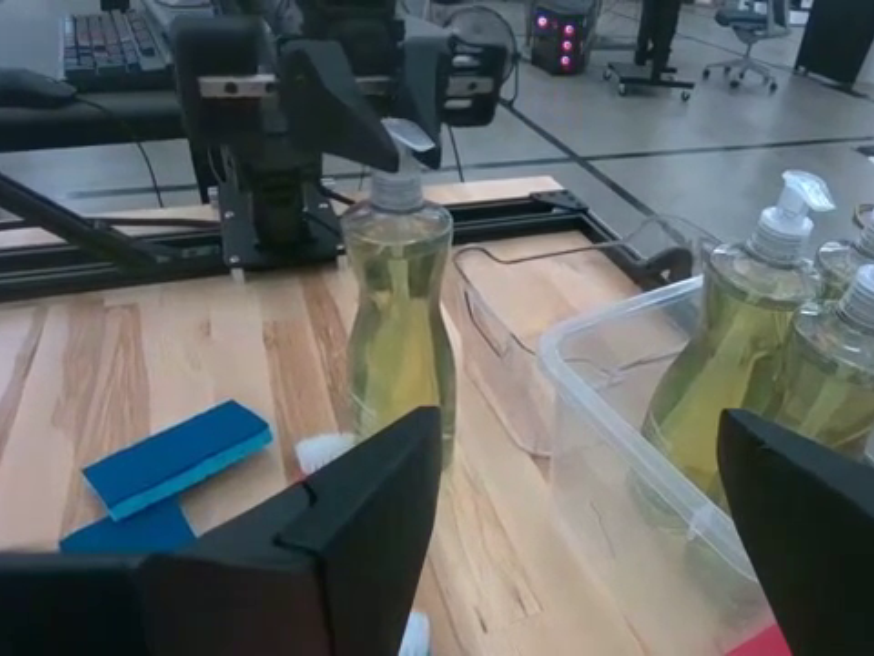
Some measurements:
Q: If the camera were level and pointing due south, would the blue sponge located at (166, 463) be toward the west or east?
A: east
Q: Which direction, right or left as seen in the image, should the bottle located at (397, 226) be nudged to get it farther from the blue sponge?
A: right
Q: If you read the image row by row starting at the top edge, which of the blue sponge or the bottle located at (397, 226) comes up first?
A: the bottle
